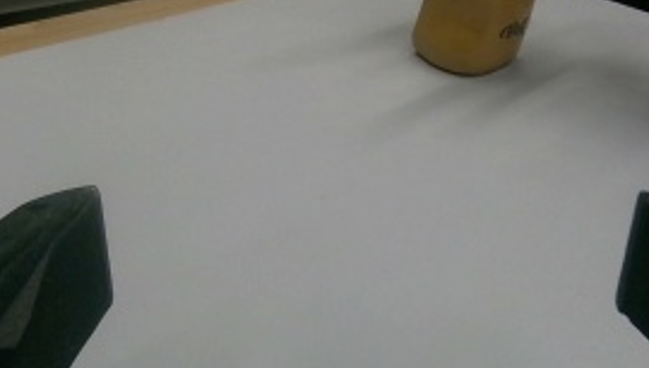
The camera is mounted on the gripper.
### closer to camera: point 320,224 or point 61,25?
point 320,224

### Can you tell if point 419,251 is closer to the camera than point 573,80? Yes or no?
Yes.

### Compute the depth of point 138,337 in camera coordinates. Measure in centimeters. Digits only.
18.9

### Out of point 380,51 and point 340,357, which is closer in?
point 340,357

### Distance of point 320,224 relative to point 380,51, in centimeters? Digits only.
19.6

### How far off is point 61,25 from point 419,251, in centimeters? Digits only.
37.1

